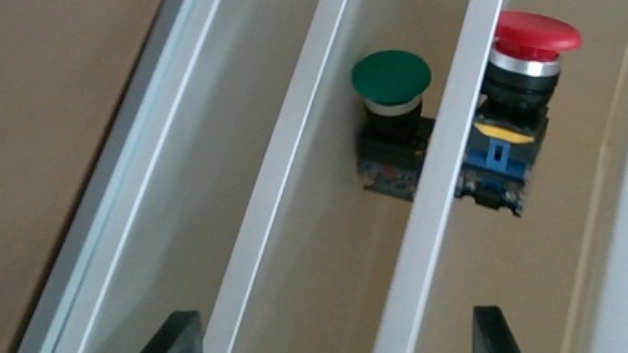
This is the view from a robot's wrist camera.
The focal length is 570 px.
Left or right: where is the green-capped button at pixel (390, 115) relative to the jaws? Right
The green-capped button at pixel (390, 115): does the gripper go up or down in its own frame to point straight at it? Up
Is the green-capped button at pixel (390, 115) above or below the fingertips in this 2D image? Above
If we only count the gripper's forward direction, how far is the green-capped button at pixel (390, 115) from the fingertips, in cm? 11.8 cm
